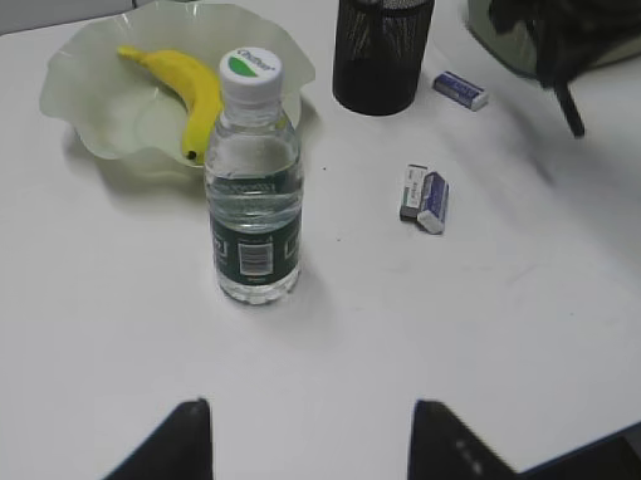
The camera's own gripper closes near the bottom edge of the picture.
Q: which direction should the robot hand go, and how much, to face the bottle straight on
Reply in plain English.
A: The horizontal and vertical correction to target the bottle is 2.7 cm to the left and 0.7 cm up.
Q: How far past the fingertips, in the pointing direction, is the bottle? Reply in plain English.
A: The axial distance from the jaws to the bottle is 23.1 cm.
